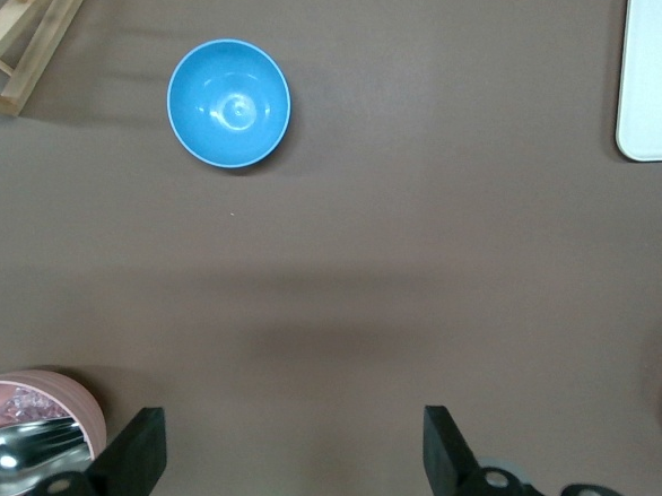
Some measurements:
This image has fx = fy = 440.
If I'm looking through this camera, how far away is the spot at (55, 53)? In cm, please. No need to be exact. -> About 52 cm
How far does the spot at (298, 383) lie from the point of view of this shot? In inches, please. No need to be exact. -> About 23 in
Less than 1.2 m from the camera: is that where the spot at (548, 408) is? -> Yes
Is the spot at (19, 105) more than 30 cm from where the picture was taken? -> Yes
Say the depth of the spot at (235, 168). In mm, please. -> About 540 mm
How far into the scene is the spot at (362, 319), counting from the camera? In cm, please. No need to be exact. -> About 57 cm
